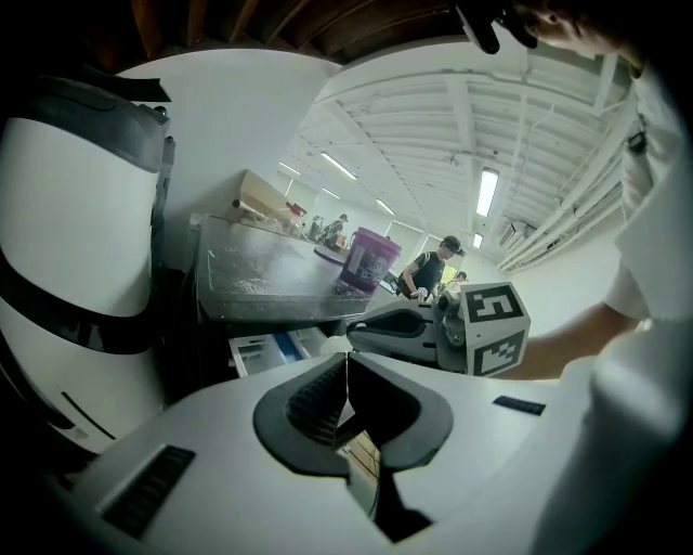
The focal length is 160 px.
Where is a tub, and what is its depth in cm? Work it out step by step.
Pixel: (368, 260)
Endpoints: (349, 253), (387, 270)
Span in the image = √((387 - 349)² + (270 - 253)²) = 42 px
Physical span ≈ 12.6 cm
Distance = focal length × physical span / span in the image = 160 × 12.6 / 42 = 48.0 cm
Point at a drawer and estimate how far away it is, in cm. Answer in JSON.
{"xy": [270, 351], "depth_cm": 21.0}
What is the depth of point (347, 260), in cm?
52.6
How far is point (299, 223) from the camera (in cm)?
102.3
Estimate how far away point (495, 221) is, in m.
2.387
